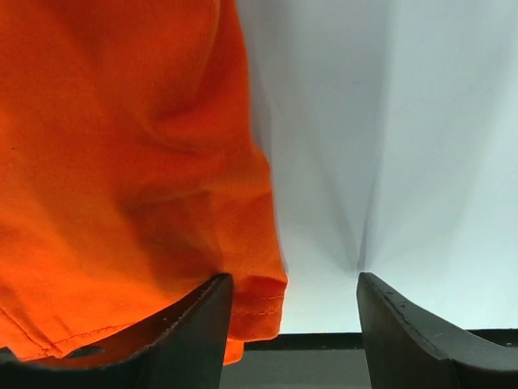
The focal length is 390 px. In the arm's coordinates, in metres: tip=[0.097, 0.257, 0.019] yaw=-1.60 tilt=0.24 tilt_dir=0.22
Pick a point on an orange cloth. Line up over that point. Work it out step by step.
Orange cloth: at (126, 185)
Spot straight below the gripper: (294, 260)
Error right in the image ≈ -0.050 m
Error up in the image ≈ 0.044 m
Image right, in the arm's axes = (cos(yaw), sin(yaw)) = (cos(-1.60), sin(-1.60)) = (-0.029, -1.000)
Image up, in the arm's axes = (-sin(yaw), cos(yaw)) = (1.000, -0.029)
Move = error right * image right + error up * image up = -0.050 * (-0.029, -1.000) + 0.044 * (1.000, -0.029) = (0.045, 0.049) m
Goal = tip + move = (0.097, 0.257) + (0.045, 0.049) = (0.142, 0.306) m
Length of the move = sqrt(0.045^2 + 0.049^2) = 0.067 m
Already lined up (within 0.02 m)? 0.067 >= 0.02, so no
